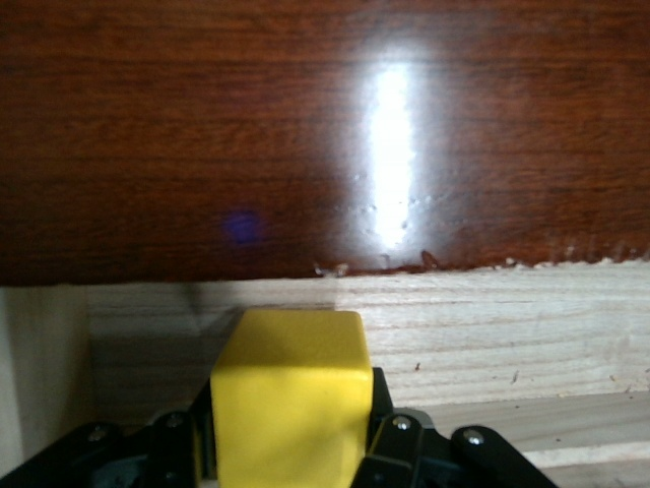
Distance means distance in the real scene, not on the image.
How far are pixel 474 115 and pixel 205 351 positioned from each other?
149 millimetres

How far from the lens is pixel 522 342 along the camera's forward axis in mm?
204

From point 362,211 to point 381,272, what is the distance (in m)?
0.015

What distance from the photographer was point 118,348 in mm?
174

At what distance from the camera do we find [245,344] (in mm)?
132

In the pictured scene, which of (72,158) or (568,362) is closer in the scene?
(72,158)

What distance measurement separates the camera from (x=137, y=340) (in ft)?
0.573

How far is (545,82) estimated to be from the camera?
0.095 meters

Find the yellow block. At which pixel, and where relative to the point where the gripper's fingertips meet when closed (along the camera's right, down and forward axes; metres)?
(289, 402), offset (-0.001, -0.012, -0.045)

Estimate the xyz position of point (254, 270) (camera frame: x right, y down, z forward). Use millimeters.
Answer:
(-17, 6, 90)

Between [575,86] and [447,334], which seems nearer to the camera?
[575,86]

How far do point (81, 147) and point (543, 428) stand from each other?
217 millimetres

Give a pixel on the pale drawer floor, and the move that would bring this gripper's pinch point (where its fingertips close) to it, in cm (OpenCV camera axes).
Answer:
(488,347), offset (9.3, -0.8, 3.7)

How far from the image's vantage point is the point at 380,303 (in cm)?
18.9

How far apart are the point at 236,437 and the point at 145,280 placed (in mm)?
64

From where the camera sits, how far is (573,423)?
0.627 ft

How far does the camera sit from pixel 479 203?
3.79 inches

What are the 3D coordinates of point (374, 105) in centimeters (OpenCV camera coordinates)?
(1.1, -3.2, 9.0)

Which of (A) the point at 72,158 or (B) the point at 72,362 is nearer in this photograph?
(A) the point at 72,158
